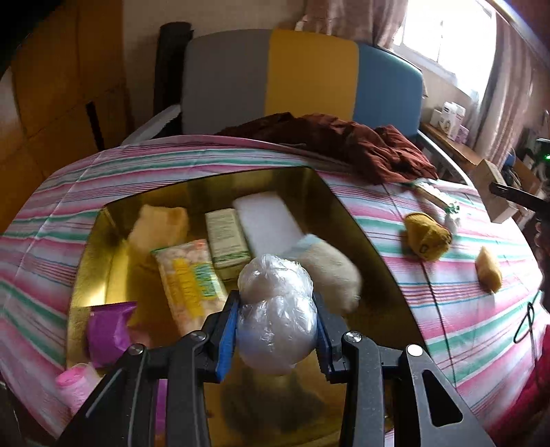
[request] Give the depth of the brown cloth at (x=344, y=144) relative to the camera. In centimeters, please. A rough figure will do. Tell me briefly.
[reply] About 34 cm from the camera.
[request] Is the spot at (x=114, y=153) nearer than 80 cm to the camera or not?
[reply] yep
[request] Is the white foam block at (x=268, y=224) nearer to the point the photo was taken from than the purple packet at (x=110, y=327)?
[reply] nope
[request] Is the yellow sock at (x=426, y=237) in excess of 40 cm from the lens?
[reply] nope
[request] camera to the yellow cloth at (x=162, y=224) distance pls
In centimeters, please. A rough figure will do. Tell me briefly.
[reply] Depth: 21 cm.
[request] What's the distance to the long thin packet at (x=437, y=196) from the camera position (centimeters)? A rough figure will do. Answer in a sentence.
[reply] The camera is 30 cm from the long thin packet at (x=437, y=196).
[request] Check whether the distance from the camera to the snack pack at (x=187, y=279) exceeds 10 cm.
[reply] yep
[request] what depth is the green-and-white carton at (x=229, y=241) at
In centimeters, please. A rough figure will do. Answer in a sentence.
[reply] It's 20 cm away.
